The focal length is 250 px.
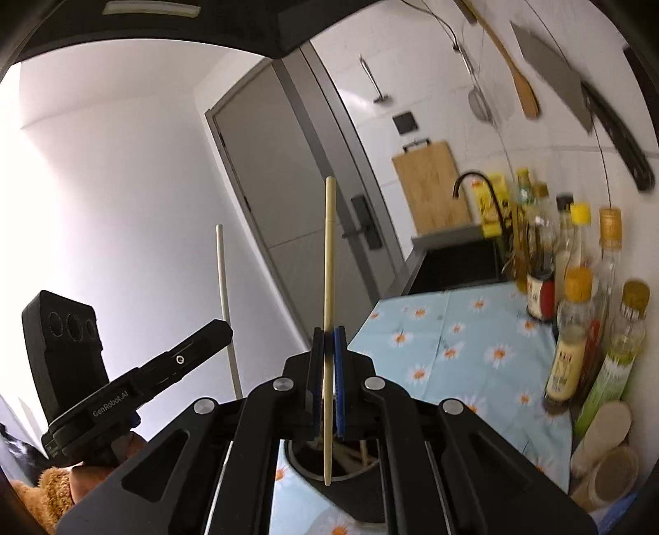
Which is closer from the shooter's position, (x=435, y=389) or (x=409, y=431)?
(x=409, y=431)

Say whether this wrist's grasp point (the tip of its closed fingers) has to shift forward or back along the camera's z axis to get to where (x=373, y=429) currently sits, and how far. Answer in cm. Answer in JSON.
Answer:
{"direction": "back", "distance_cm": 6.0}

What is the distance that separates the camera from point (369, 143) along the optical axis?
3.365 feet

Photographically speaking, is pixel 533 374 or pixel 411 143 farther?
pixel 411 143

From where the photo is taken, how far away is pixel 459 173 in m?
0.887

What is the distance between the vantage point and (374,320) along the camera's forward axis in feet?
2.200

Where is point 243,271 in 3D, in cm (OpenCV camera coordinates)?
(-55.0, -1.0, 161.3)

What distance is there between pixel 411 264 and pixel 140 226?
1.369 m

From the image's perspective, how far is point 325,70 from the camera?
0.938 m

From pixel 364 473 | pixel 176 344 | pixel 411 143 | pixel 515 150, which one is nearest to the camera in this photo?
pixel 364 473

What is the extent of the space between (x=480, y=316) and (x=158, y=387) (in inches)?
22.55

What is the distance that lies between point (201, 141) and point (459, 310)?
179.4cm

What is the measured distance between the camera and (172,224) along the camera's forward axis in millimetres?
1252

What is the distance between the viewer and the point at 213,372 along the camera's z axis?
1.312m

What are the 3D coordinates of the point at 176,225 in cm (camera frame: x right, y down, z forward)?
(-87.8, -27.8, 127.3)

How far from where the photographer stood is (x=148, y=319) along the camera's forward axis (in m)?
1.067

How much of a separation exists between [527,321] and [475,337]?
120 mm

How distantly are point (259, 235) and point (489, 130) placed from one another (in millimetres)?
1464

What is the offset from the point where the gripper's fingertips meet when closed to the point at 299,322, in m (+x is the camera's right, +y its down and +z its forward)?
(-0.203, 0.319, 1.691)

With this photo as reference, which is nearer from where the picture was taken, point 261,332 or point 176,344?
point 176,344

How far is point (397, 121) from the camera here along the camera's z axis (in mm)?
912

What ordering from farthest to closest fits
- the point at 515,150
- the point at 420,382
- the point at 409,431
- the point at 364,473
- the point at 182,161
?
the point at 182,161, the point at 515,150, the point at 420,382, the point at 364,473, the point at 409,431

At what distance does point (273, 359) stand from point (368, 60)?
1870 mm

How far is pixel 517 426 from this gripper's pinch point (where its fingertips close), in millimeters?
319

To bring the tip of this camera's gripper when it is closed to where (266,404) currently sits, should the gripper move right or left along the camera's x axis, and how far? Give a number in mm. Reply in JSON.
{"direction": "left", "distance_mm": 20}

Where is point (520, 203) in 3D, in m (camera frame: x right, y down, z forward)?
(0.408, -0.148, 0.402)

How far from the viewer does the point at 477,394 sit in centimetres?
30.9
